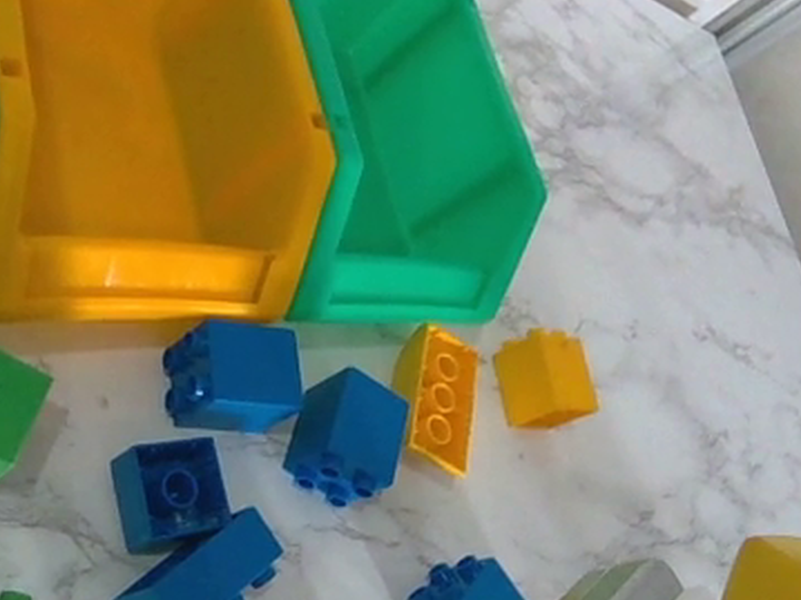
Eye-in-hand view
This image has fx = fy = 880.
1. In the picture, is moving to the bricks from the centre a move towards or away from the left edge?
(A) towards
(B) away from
A
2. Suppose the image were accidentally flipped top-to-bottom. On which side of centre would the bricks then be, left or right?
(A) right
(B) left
B
